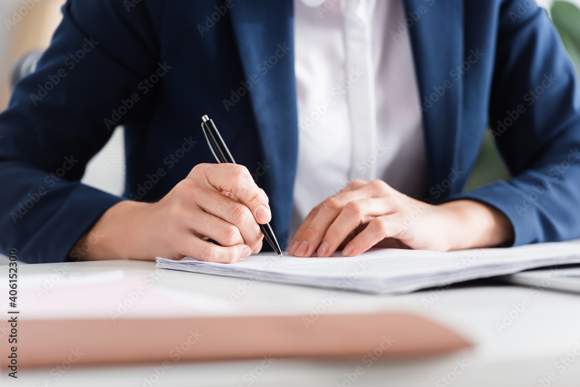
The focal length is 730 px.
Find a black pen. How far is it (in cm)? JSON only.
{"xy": [228, 158], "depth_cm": 60.1}
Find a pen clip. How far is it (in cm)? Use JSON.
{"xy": [210, 144], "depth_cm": 61.2}
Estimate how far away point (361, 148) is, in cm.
78.7
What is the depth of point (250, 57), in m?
0.710
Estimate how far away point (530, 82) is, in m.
0.843
